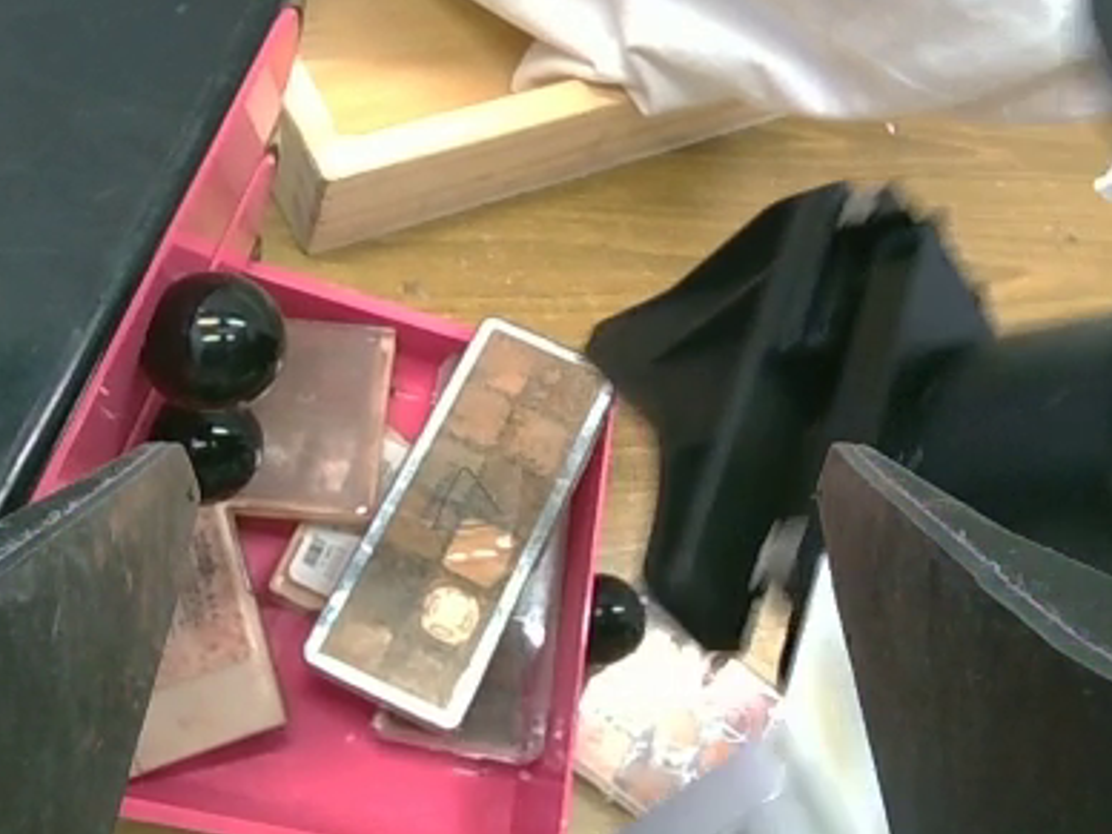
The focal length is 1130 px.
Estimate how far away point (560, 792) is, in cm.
32.2
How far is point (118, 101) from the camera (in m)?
0.224
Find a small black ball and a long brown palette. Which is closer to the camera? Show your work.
Small black ball: pixel (216, 331), depth ≈ 23.3 cm
Long brown palette: pixel (419, 606), depth ≈ 33.7 cm
Compare the depths: 23.3 < 33.7
Closer to the camera: small black ball
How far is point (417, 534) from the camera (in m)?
0.347
